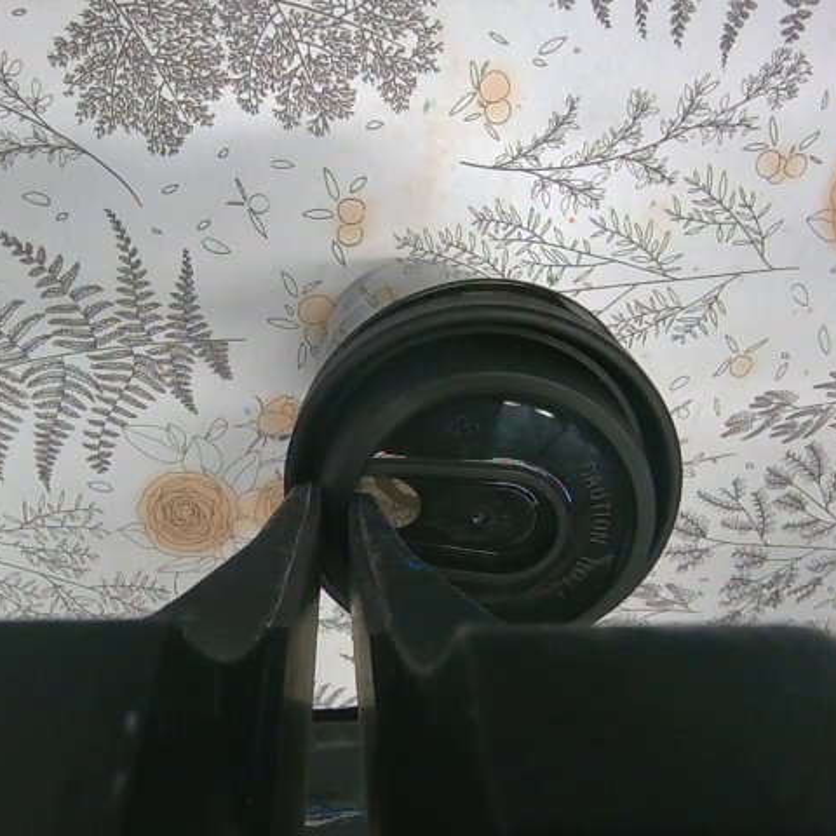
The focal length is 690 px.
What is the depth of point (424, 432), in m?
0.139
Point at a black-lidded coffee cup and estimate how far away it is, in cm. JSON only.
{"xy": [502, 427], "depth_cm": 13.7}
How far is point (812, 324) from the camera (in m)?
0.268
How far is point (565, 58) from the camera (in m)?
0.221
